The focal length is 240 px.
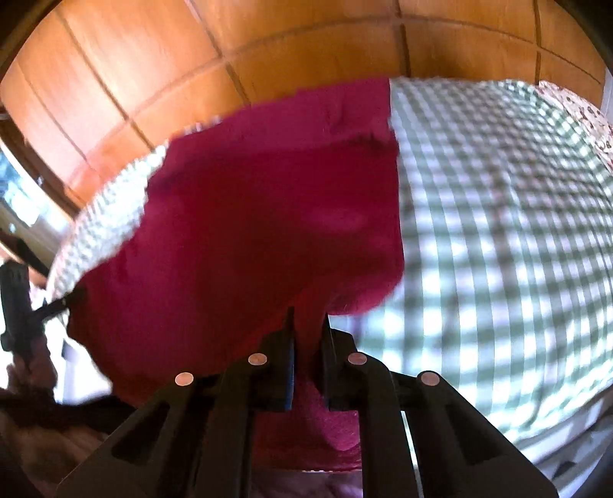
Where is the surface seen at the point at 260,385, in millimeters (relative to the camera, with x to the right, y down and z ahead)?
(-15, 42, 70)

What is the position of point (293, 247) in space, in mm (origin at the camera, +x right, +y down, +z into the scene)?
(-11, -10, 209)

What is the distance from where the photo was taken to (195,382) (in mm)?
65

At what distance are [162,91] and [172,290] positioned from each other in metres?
0.607

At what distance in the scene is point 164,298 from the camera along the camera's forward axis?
22.5 cm

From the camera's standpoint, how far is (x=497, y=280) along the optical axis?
0.489ft

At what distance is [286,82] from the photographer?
1.491ft

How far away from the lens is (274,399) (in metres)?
0.065

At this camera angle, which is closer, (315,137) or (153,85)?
(315,137)

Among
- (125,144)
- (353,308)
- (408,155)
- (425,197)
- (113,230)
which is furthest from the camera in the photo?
(125,144)

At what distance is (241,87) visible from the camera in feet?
1.540

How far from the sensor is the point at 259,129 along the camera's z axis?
313 millimetres

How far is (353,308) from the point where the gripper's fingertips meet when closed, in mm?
49

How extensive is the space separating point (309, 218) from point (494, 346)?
197mm

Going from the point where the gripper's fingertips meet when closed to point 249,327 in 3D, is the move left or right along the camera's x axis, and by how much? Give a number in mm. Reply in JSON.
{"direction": "left", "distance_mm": 47}

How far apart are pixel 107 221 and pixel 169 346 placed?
1.594ft

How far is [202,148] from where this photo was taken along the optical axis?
347 mm

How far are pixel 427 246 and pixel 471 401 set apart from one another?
5.24 inches

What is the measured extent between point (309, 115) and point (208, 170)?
0.563ft

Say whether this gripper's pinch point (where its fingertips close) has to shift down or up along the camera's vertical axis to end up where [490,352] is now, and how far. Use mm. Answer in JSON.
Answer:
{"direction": "down", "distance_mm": 35}

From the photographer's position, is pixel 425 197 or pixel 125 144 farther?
pixel 125 144

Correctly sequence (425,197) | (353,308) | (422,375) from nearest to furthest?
(422,375) < (353,308) < (425,197)

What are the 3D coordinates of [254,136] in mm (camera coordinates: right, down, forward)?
(-77, -180, 313)

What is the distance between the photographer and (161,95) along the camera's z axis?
1.509 ft

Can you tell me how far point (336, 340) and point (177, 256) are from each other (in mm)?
226

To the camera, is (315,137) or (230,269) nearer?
(230,269)

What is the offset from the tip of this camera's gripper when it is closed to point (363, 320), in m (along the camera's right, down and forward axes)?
(0.043, 0.011, 0.047)
